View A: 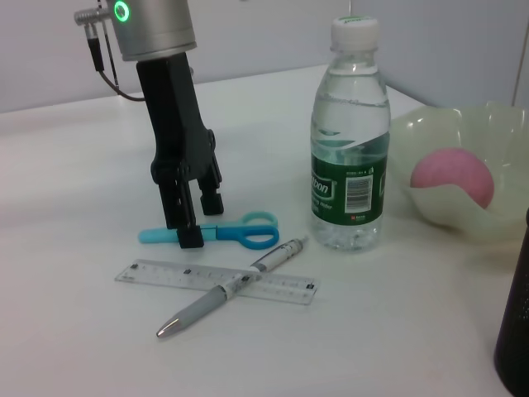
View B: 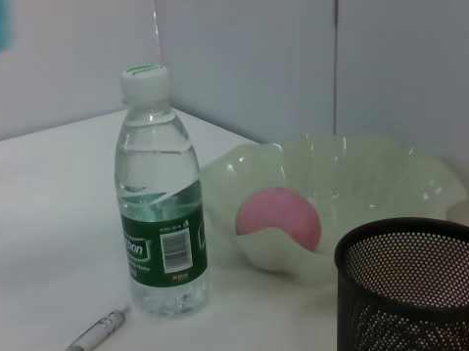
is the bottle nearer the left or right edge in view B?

left

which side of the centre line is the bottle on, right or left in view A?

right

